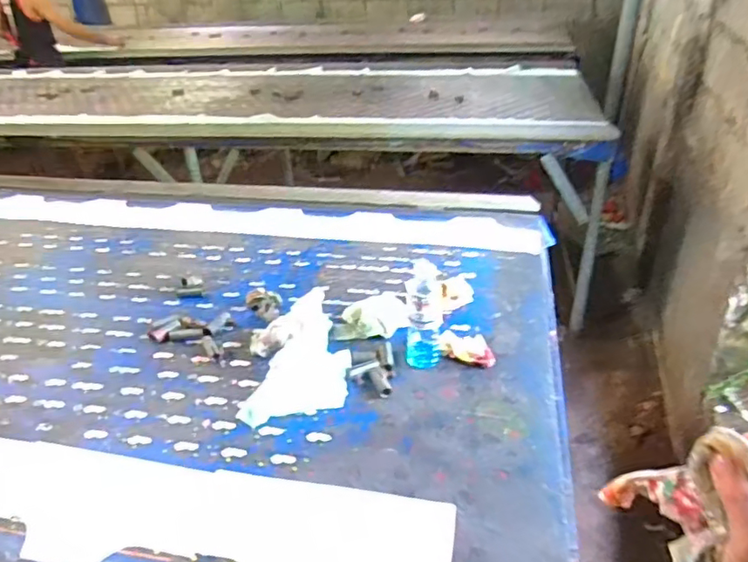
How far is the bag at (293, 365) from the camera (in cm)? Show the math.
Edge pixels: (312, 288), (312, 415)
Real size ≈ 21.9 cm
Size in the image = 415 − 288 = 127 px
Focal length ≈ 560 px
Depth = focal length × real size ÷ size in the image = 560 × 21.9 ÷ 127 = 96.6 cm
